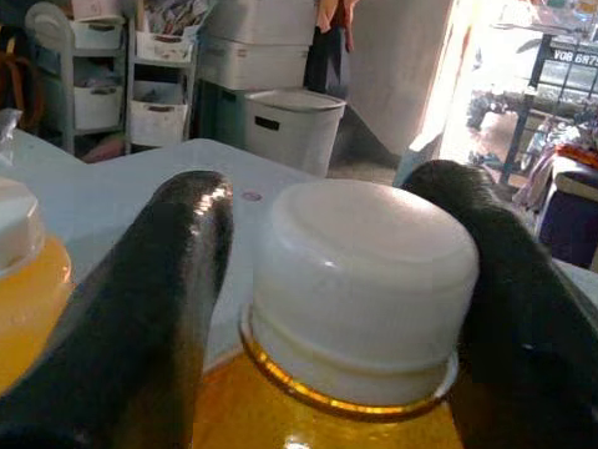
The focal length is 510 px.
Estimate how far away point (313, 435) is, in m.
0.068
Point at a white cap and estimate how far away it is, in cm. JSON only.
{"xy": [365, 275], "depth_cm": 6.3}
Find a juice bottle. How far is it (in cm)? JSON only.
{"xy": [340, 376], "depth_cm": 6.5}
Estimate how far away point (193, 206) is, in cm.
8.0
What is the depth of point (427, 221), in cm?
7.1
